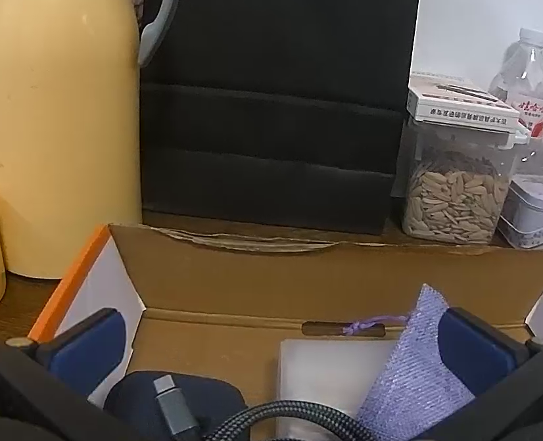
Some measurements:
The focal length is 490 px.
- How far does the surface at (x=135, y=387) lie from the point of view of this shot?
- 233 millimetres.
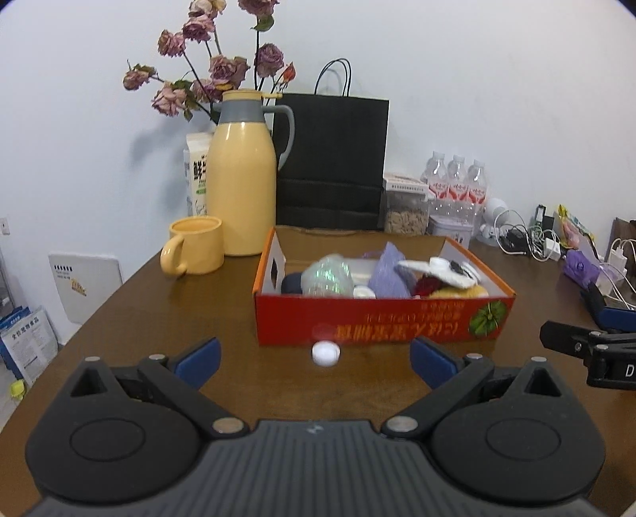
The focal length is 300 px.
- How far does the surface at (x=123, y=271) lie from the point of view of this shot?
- 877 millimetres.
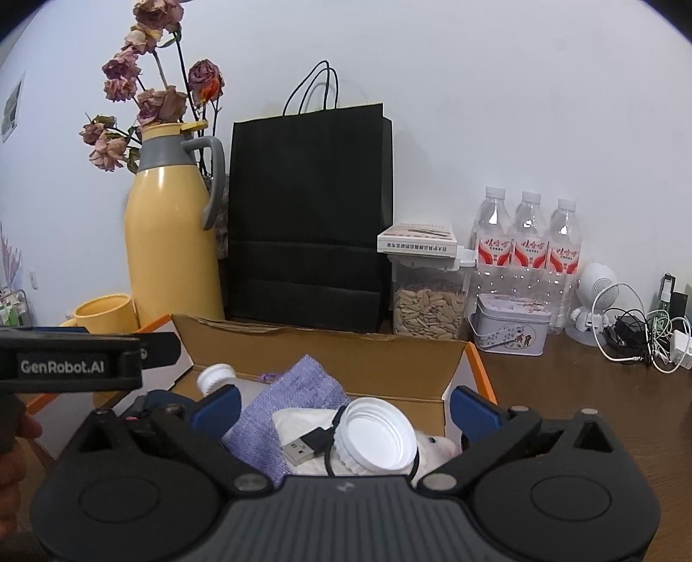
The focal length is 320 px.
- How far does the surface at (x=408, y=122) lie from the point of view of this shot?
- 460 millimetres.
